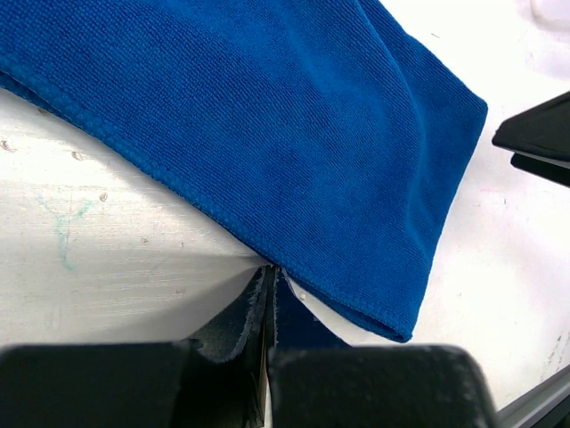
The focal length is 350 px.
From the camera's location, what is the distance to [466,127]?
207mm

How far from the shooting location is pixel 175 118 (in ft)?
0.397

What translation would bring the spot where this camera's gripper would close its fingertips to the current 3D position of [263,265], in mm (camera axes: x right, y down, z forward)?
(-4, -3, 5)

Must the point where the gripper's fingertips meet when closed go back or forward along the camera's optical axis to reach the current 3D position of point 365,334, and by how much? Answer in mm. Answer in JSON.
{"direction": "forward", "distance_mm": 41}

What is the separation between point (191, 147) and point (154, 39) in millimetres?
37

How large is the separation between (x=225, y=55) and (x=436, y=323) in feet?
0.656

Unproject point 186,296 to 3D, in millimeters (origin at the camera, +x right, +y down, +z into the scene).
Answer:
(-40, 31, 134)

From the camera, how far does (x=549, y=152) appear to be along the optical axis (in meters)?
0.149

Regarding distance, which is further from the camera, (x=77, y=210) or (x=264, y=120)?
(x=264, y=120)

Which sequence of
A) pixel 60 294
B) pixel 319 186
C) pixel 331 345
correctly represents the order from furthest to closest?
pixel 319 186 → pixel 60 294 → pixel 331 345

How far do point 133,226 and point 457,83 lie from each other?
18.7 cm

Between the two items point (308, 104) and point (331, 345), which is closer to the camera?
point (331, 345)

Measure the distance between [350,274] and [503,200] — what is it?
7.40 inches

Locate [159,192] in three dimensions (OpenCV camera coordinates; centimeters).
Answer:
(-4.9, -0.9, 12.9)

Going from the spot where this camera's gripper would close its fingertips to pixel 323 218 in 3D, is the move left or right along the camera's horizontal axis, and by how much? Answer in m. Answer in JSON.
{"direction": "right", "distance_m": 0.023}

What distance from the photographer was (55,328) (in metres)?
0.110

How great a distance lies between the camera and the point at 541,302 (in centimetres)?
31.4

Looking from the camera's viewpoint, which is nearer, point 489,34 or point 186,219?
point 186,219

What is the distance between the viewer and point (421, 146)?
0.629 feet

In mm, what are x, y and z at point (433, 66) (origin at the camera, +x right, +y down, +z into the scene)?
(79, -84, 192)

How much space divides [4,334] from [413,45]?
0.706 ft

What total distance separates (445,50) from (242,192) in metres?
0.194

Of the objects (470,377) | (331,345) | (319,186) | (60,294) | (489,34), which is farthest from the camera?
(489,34)

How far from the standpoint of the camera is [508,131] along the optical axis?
16.1 centimetres

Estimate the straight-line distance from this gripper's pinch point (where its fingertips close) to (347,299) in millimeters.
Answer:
39

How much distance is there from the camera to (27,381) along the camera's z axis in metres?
0.031

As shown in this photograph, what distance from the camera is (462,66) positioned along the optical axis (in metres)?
0.250
